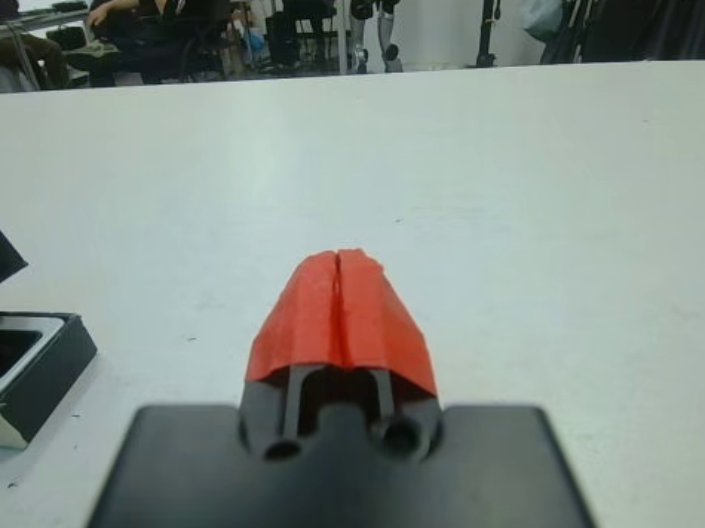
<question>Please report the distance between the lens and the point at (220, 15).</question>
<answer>roughly 2.264 metres</answer>
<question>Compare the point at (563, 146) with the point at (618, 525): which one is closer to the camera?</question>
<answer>the point at (618, 525)</answer>
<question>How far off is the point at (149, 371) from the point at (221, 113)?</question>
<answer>roughly 0.410 metres</answer>
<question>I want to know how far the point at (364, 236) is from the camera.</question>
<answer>roughly 0.252 metres</answer>
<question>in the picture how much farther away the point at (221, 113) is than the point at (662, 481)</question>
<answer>roughly 0.389 metres</answer>
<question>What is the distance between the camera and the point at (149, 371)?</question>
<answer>roughly 0.167 metres</answer>
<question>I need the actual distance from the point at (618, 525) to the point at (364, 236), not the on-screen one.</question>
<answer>roughly 0.175 metres</answer>
